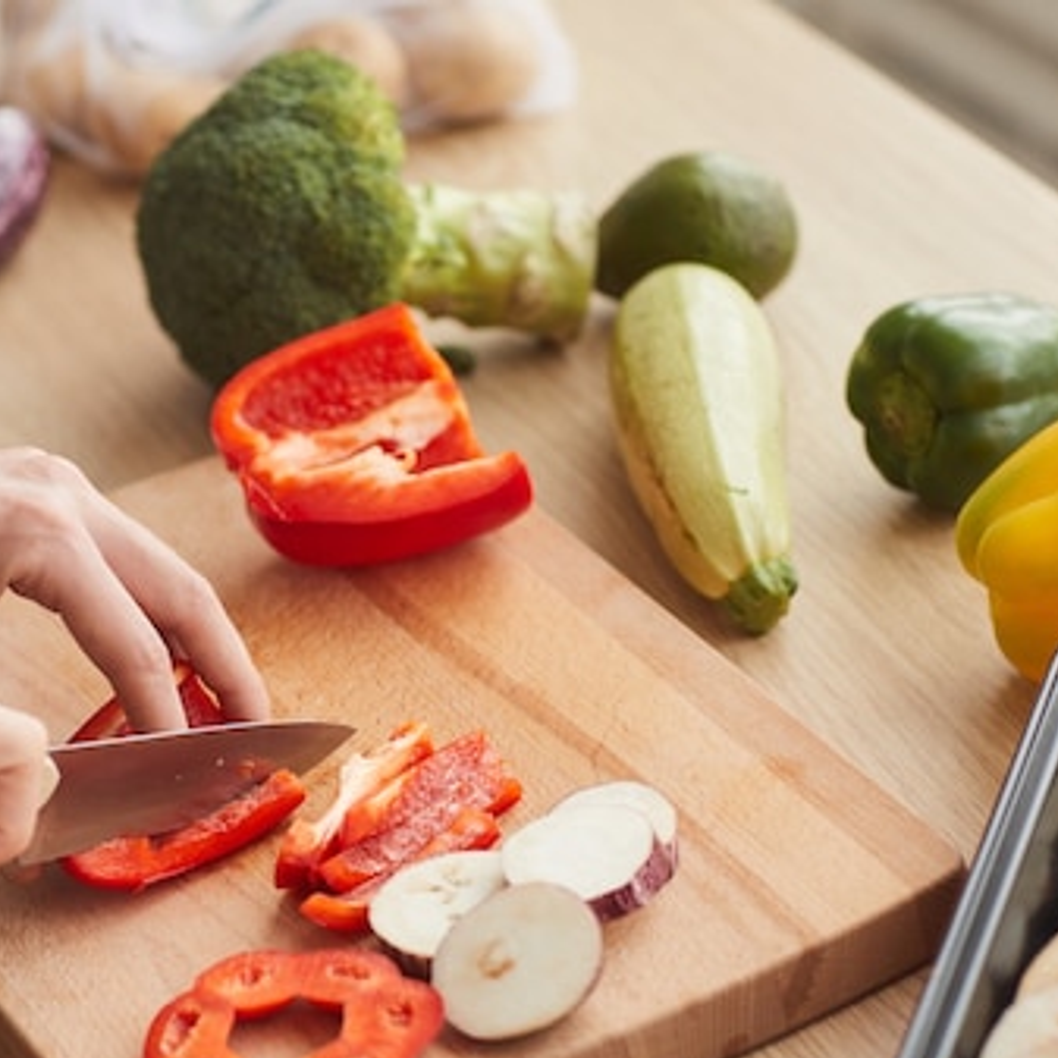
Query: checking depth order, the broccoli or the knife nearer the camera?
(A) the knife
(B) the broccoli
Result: A
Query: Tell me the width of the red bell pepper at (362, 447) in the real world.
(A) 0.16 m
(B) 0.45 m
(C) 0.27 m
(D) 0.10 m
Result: D
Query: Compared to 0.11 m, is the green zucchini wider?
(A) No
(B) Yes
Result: A
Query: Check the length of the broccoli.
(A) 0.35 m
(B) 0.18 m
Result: B
